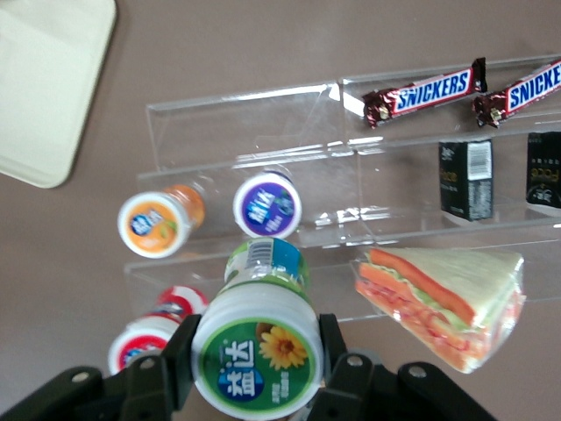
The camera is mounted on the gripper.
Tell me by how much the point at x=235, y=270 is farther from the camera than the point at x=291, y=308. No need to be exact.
4 cm

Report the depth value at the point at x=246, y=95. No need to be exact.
43 cm

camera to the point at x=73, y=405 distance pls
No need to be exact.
9 cm

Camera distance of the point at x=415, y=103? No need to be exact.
38 cm

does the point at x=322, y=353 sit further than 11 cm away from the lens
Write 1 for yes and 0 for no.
1

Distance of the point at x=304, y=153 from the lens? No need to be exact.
44 cm

